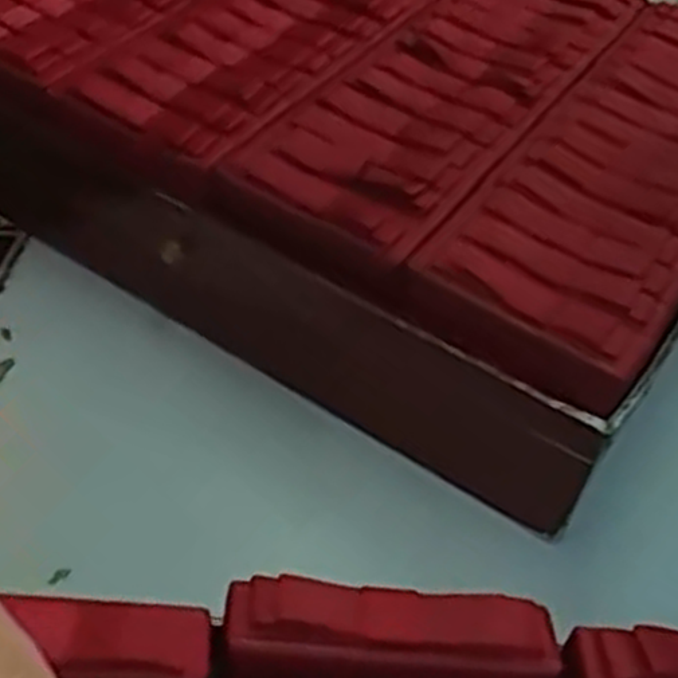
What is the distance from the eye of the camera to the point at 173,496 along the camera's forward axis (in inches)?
19.72

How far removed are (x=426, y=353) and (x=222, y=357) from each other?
0.116 metres

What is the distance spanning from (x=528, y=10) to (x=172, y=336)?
0.256m

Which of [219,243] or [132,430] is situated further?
[132,430]

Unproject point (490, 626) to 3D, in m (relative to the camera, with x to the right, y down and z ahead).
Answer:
(0.040, 0.076, 0.292)

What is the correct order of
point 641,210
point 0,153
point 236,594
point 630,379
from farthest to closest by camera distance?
point 0,153 > point 641,210 > point 630,379 > point 236,594

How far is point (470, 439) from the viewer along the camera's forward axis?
42.0 centimetres

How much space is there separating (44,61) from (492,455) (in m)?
0.268

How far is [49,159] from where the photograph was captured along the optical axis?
0.465m

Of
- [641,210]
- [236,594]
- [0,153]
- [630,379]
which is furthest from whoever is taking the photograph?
[0,153]

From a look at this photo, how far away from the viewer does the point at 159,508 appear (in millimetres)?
504

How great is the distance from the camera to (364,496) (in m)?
0.467

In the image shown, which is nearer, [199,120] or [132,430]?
[199,120]

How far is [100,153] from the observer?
450mm

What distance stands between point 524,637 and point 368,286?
0.156m

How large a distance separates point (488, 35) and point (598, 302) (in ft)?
0.644

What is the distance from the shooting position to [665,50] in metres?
0.519

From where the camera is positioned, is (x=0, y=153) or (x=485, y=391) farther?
(x=0, y=153)

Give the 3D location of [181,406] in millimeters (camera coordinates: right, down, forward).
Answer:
(-75, 32, 494)

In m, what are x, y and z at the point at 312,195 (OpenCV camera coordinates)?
(-0.011, -0.058, 0.416)

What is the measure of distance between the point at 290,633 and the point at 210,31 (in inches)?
12.54

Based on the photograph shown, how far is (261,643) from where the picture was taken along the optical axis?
28.4cm

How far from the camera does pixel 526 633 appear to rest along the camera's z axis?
29.4 centimetres
